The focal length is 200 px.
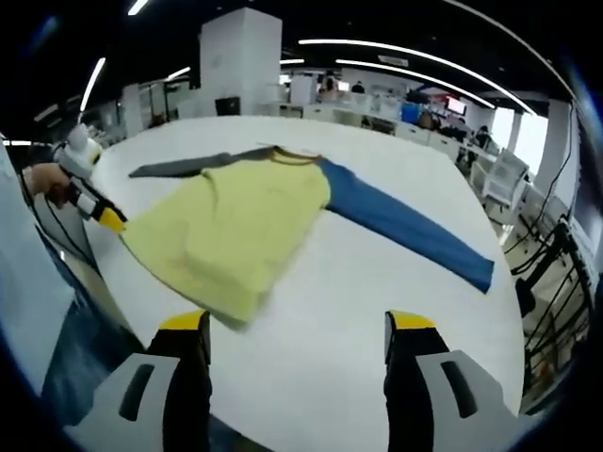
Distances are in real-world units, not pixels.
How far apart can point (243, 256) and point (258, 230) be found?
0.05 metres

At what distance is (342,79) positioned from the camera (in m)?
5.28

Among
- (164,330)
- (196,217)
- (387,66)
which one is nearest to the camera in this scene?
(164,330)

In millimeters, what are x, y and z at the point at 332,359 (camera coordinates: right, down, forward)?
(30, 114, 143)

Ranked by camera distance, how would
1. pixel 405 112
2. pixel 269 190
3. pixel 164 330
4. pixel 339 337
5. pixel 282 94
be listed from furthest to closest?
pixel 282 94 → pixel 405 112 → pixel 269 190 → pixel 339 337 → pixel 164 330

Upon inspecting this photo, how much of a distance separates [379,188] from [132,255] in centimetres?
46.8

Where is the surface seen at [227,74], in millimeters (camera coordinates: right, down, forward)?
(-1083, -2367, 2300)

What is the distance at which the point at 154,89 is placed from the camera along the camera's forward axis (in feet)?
13.61

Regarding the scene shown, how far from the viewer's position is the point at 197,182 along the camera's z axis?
0.39m

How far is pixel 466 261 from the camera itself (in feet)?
0.74

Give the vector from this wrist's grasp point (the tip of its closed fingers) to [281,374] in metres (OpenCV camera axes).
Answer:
(-0.024, 0.066, 0.004)

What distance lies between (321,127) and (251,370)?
997 millimetres

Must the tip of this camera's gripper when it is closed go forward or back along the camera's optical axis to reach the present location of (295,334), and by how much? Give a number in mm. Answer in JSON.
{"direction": "forward", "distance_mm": 34}

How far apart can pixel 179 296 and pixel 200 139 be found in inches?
30.08

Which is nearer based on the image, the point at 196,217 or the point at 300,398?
the point at 300,398

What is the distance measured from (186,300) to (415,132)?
7.941 ft

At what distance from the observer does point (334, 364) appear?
0.14 meters

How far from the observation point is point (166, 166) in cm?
48.9

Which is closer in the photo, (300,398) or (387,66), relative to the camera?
(300,398)

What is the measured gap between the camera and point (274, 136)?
721 millimetres

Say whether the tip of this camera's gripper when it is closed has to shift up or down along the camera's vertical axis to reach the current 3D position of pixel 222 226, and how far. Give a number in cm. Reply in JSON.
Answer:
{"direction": "up", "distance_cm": 5.6}

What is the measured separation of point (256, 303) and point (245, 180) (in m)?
0.28

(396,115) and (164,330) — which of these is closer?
(164,330)

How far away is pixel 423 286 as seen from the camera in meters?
0.20

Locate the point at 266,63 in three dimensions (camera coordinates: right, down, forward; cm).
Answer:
(-51.2, -269.4, 244.7)

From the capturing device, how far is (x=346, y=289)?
20.3 cm

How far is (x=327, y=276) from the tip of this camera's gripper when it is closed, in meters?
0.09
